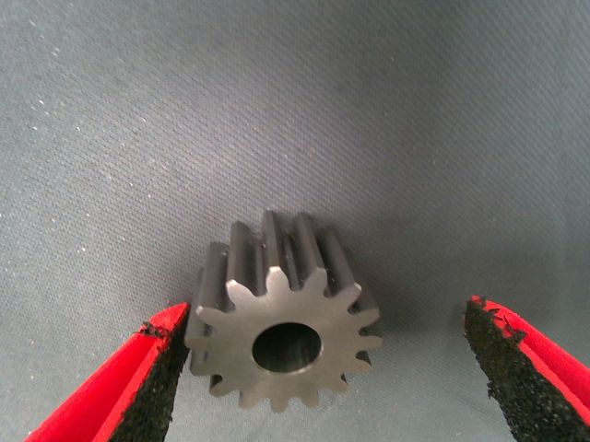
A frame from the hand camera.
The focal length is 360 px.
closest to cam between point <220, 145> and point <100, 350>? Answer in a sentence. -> Point <220, 145> is closer to the camera.
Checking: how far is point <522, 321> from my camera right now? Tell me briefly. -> Maybe 0.079 metres.
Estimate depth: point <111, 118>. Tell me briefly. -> 0.078 metres from the camera.
